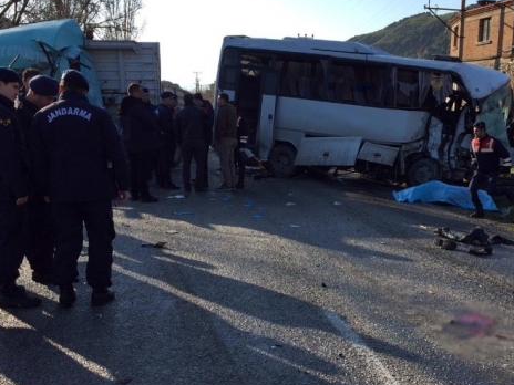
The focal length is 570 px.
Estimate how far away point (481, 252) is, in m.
7.28
